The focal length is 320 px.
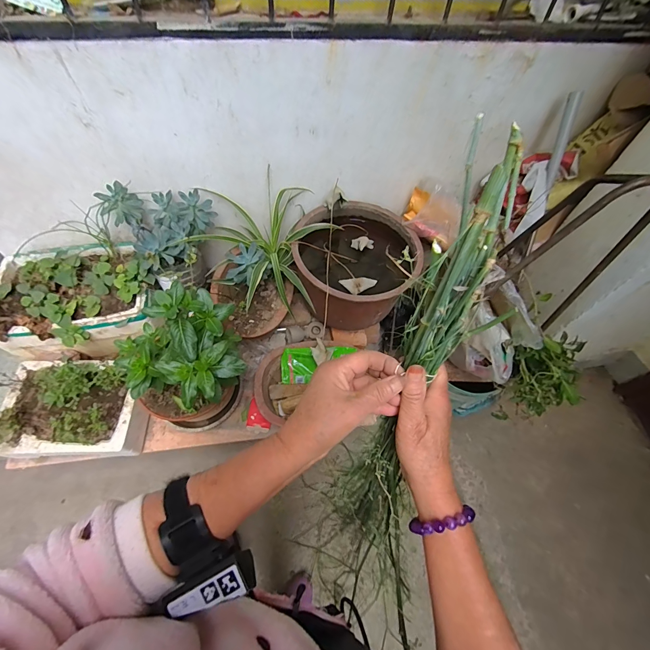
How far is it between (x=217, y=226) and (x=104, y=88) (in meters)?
0.423

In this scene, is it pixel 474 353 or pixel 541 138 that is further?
pixel 541 138

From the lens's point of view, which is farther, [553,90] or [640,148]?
[553,90]

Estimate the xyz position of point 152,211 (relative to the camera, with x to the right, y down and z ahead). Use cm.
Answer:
(-49.9, -32.9, 93.3)

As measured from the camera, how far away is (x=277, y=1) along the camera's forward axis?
2.416 ft

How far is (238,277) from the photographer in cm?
94.9

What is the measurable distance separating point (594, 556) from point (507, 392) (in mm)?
840

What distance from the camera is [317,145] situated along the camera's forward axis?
3.095ft

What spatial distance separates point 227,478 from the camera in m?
0.281

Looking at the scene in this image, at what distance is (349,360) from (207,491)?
16.9 cm

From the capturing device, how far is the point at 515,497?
1318 mm

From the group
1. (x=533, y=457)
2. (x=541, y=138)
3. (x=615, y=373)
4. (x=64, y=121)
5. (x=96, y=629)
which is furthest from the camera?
(x=615, y=373)

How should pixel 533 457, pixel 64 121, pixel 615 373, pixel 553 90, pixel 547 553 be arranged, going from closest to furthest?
1. pixel 64 121
2. pixel 553 90
3. pixel 547 553
4. pixel 533 457
5. pixel 615 373

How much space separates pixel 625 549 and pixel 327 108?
6.077ft

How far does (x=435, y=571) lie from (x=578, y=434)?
1.556 m

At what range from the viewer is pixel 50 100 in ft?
2.445

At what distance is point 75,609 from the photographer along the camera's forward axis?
227mm

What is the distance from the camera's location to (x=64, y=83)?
71.5 centimetres

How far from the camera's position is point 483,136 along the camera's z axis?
40.28 inches

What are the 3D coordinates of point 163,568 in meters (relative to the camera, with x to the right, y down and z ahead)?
(-0.130, 0.196, 0.259)

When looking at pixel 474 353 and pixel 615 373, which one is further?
pixel 615 373

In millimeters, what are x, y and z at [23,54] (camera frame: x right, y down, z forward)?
(-619, -556, 662)

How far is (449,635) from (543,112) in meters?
1.284
